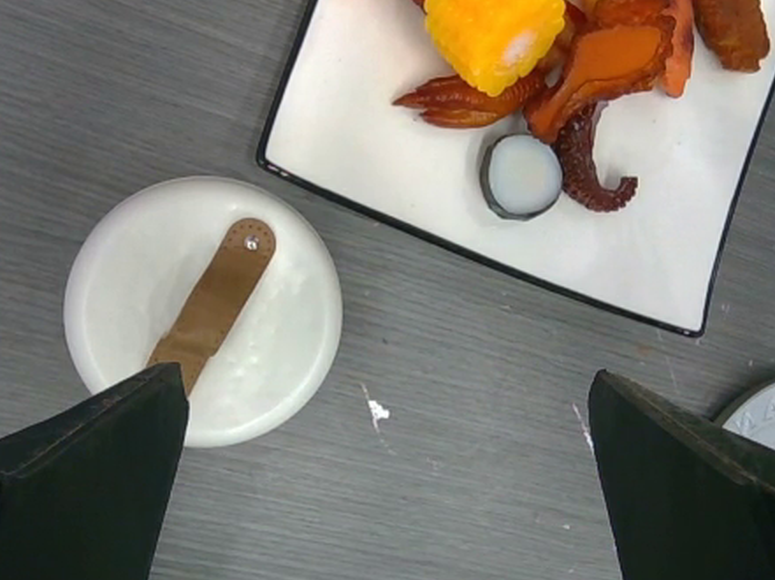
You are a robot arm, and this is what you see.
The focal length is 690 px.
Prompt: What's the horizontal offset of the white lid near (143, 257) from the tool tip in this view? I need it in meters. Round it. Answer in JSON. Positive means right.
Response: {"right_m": -0.09}

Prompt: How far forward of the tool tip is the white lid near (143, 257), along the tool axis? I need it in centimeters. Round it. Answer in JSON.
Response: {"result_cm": 9}

